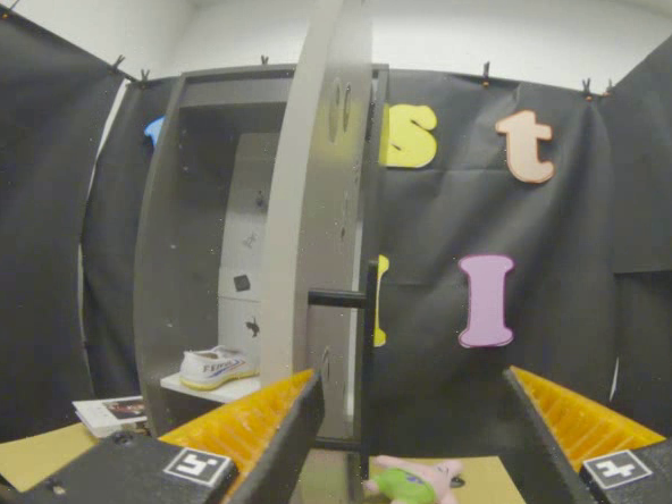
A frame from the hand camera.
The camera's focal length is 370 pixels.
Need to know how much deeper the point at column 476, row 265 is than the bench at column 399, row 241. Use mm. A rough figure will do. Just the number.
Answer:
bench not found
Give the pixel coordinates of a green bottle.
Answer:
not in frame
What's the z-distance of the cabinet at column 170, row 273 from the camera (mm)? A rough figure will do. Just the number.
Answer:
647
Verify: the soft plush toy has smaller depth from the camera than the point at column 554, row 337. Write 1 for yes and 0 for no.
Answer:
1
